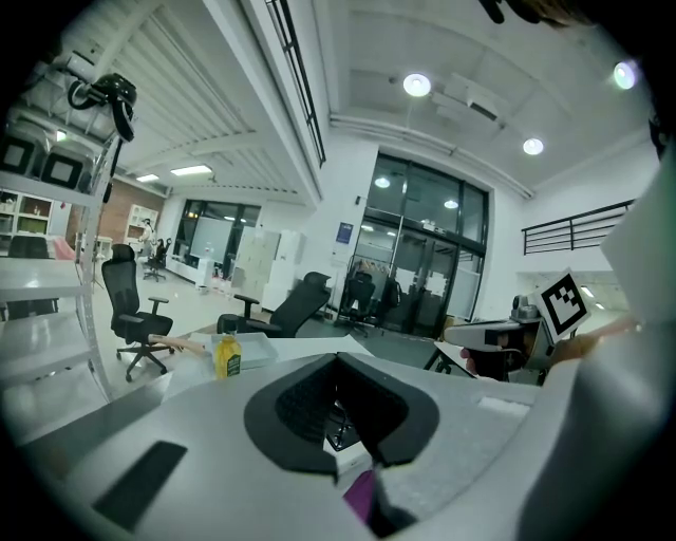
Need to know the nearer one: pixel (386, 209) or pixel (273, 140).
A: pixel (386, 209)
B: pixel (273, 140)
B

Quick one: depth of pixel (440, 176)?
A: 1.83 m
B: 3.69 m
B

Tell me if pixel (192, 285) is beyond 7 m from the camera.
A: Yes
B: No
B

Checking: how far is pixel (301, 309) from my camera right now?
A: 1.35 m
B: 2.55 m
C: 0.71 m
A

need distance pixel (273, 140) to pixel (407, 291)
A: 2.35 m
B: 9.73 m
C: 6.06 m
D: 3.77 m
D

